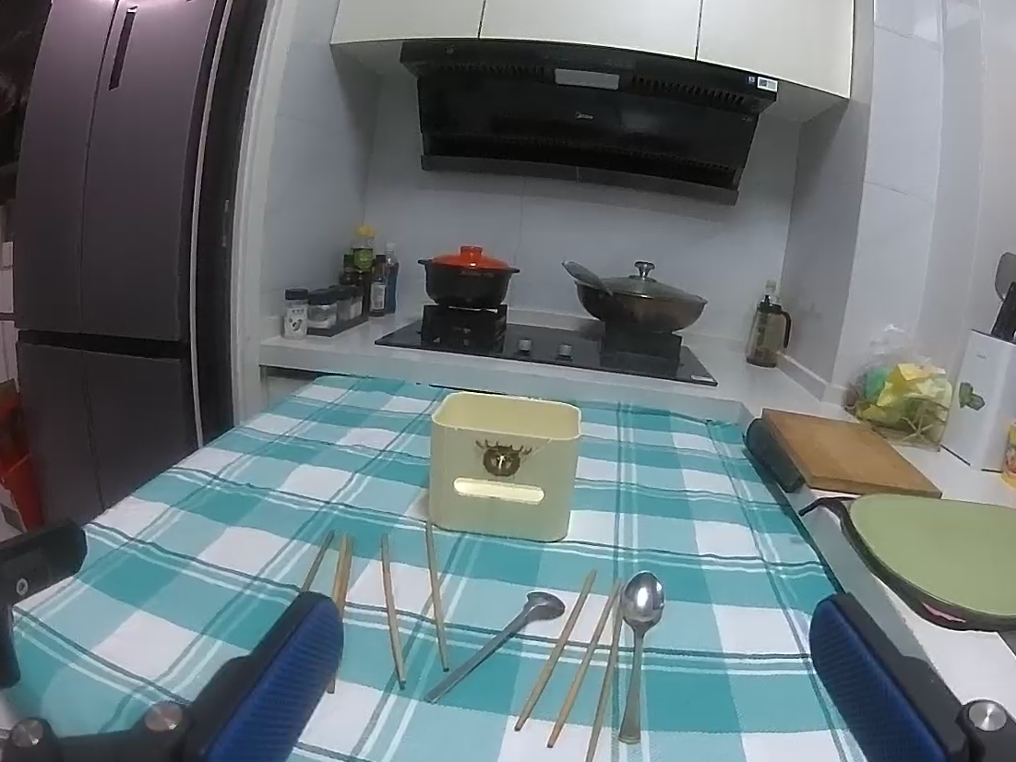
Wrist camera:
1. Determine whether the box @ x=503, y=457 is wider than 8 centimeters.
Yes
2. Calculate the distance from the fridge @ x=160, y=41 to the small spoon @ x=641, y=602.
approx 150.9 centimeters
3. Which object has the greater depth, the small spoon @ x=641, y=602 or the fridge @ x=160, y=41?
The fridge sits farther back.
